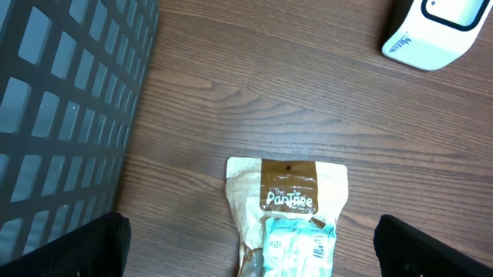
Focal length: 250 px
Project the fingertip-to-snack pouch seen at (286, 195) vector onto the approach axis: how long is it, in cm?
It's 17 cm.
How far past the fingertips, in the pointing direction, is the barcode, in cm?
The barcode: 13 cm.
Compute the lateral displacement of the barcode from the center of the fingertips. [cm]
From here, 8 cm to the right.
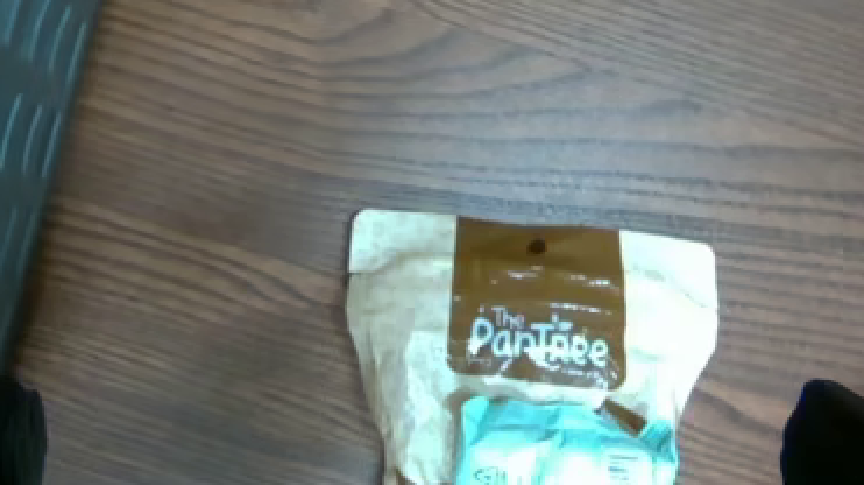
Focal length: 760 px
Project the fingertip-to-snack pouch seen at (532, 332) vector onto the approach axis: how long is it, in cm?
It's 16 cm.
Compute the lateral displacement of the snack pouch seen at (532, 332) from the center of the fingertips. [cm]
From here, 5 cm to the right.
